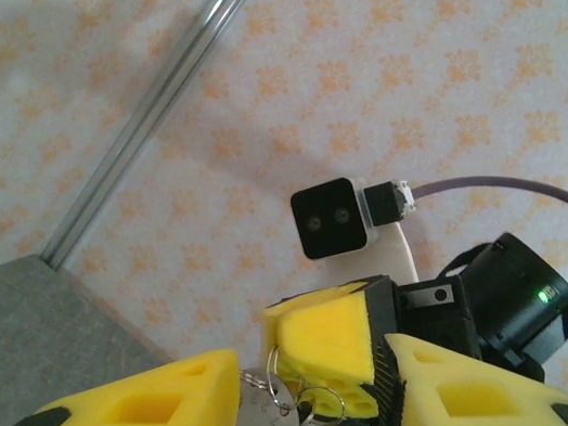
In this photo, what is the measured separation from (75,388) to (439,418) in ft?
2.039

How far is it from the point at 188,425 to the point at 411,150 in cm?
61.9

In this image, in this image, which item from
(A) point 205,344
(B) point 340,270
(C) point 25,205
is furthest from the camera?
(A) point 205,344

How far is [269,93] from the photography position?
66.0 centimetres

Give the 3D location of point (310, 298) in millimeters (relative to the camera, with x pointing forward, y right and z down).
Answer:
(199, 13, 40)

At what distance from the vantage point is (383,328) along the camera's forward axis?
0.576 ft

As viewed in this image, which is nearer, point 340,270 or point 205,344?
point 340,270

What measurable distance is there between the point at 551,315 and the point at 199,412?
0.816ft

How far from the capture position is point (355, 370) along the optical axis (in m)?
0.155

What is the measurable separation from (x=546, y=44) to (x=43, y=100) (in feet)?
2.164

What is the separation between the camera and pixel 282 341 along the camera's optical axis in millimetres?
155

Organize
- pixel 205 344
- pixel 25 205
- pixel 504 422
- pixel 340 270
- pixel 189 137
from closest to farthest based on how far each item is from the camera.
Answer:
pixel 504 422 < pixel 340 270 < pixel 25 205 < pixel 189 137 < pixel 205 344

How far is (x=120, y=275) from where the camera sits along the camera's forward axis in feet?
2.491

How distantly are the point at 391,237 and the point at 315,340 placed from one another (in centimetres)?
10.1

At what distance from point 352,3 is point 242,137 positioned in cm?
26.1

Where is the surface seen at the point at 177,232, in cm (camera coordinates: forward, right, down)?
(72.6, -17.9, 3.2)

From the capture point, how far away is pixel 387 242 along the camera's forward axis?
0.240 metres

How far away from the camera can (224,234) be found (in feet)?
2.331

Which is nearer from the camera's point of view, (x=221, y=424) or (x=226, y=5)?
(x=221, y=424)

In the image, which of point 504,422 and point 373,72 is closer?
point 504,422

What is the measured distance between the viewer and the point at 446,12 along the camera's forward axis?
592 millimetres

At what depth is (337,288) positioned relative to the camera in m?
0.205

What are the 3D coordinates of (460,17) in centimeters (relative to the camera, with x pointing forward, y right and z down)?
(58.9, 25.3, -28.0)
